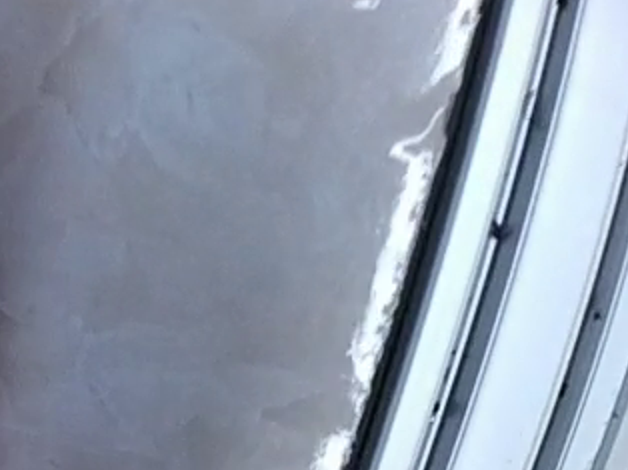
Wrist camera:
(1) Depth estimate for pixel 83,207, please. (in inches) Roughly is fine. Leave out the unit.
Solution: 6
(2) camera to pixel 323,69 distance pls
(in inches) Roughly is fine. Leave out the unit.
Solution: 6
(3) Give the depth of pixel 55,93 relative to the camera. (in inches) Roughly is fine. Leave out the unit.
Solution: 6
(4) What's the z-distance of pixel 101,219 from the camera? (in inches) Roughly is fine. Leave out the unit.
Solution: 6
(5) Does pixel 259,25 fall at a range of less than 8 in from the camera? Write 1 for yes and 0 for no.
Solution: 1
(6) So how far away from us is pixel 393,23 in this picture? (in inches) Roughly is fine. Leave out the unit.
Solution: 6
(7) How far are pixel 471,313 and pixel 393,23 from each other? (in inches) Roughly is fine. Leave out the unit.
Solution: 3
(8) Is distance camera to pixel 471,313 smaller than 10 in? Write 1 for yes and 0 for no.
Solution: 1
